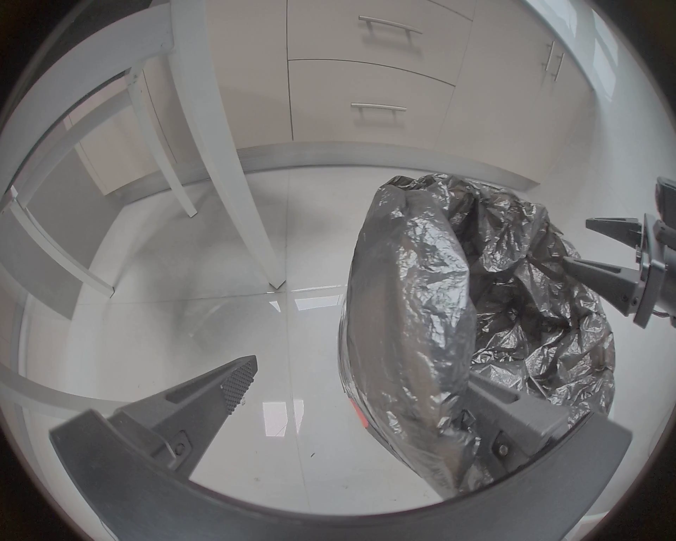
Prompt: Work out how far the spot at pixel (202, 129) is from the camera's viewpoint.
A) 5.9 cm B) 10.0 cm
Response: B) 10.0 cm

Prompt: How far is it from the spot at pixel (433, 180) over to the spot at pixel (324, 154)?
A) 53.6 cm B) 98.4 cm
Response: A) 53.6 cm

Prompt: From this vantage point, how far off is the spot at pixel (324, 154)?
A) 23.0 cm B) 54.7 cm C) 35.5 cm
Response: B) 54.7 cm

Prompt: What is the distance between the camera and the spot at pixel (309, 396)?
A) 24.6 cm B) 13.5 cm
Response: A) 24.6 cm

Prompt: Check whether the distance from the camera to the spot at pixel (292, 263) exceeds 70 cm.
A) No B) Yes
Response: A) No

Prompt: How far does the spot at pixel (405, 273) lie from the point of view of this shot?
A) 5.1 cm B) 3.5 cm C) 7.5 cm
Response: C) 7.5 cm

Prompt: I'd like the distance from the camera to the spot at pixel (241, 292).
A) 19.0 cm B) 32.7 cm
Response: B) 32.7 cm

